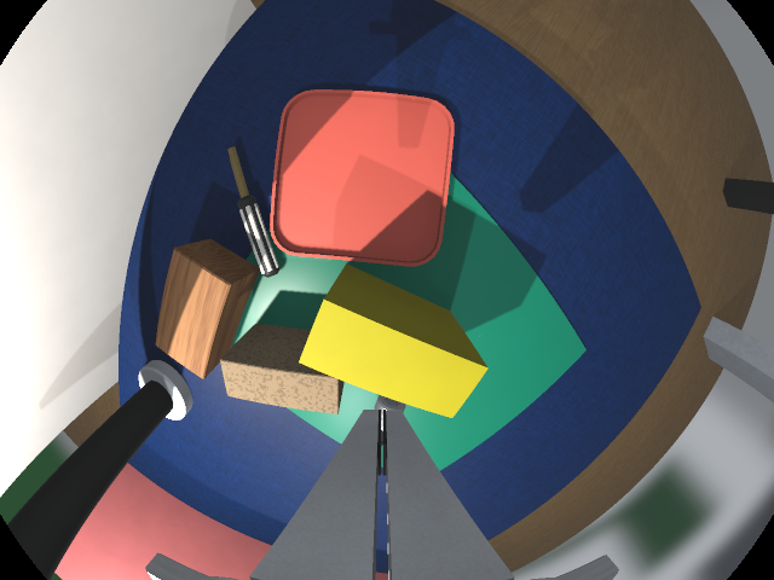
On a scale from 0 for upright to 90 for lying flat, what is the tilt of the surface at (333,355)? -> About 90°.
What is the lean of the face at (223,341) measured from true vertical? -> About 0°.
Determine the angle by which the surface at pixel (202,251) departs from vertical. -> About 0°.
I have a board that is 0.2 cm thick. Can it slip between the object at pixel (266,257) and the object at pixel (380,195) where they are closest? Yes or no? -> Yes.
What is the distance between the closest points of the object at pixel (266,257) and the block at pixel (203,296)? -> About 0.4 cm.
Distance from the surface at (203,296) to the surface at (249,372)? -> About 7.2 cm.
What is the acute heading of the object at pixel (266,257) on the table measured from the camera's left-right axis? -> About 72°.
